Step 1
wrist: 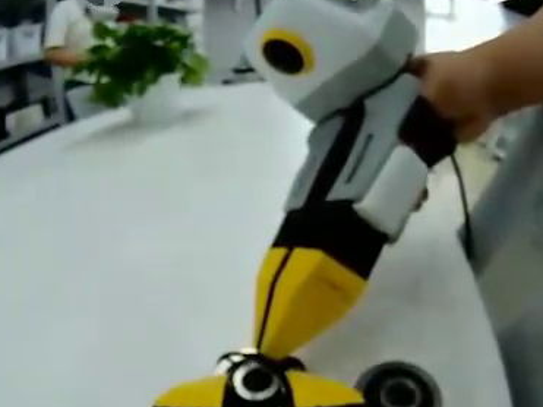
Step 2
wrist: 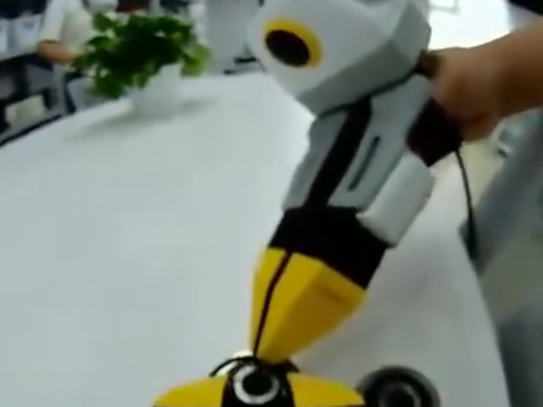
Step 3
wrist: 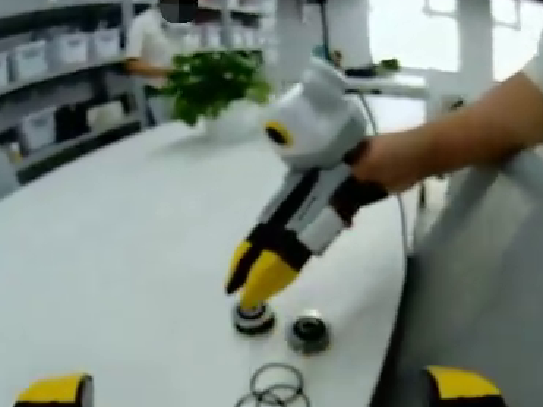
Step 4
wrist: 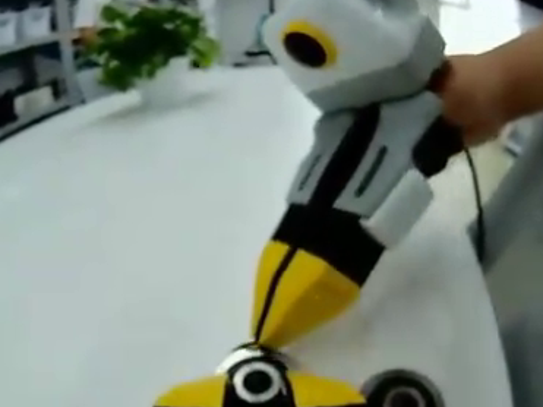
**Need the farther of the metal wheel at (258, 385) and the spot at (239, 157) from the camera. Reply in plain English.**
Looking at the metal wheel at (258, 385) and the spot at (239, 157), the one further back is the spot at (239, 157).

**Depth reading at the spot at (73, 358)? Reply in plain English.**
The depth of the spot at (73, 358) is 13.7 centimetres.

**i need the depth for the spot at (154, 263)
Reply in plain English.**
The spot at (154, 263) is at a depth of 21.4 centimetres.

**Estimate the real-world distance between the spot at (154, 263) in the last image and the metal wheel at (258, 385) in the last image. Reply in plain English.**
A string stretched from the spot at (154, 263) in the last image to the metal wheel at (258, 385) in the last image would measure 13.1 centimetres.

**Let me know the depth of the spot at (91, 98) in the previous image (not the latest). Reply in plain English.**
The camera sees the spot at (91, 98) in the previous image (not the latest) at a depth of 241.4 centimetres.

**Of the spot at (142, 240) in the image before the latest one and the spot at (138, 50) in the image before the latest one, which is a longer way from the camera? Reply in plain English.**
Of the pair the spot at (142, 240) in the image before the latest one and the spot at (138, 50) in the image before the latest one, the one farther out is the spot at (138, 50) in the image before the latest one.

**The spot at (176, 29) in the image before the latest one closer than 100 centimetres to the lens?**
no

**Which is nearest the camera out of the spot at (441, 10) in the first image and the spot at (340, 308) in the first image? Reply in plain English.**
Of the spot at (441, 10) in the first image and the spot at (340, 308) in the first image, the lower depth value goes to the spot at (340, 308) in the first image.

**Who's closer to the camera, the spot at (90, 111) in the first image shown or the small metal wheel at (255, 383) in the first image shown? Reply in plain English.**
In the depth comparison of the spot at (90, 111) in the first image shown and the small metal wheel at (255, 383) in the first image shown, the closer one is the small metal wheel at (255, 383) in the first image shown.

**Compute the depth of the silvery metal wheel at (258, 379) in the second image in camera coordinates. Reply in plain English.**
The range from the camera to the silvery metal wheel at (258, 379) in the second image is 11.7 centimetres.

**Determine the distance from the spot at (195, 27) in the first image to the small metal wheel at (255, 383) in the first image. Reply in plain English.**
The direct distance between the spot at (195, 27) in the first image and the small metal wheel at (255, 383) in the first image works out to 464.1 centimetres.

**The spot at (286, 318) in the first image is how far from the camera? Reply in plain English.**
The spot at (286, 318) in the first image sits 11.3 centimetres from the camera.

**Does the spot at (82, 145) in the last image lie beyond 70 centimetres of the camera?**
no

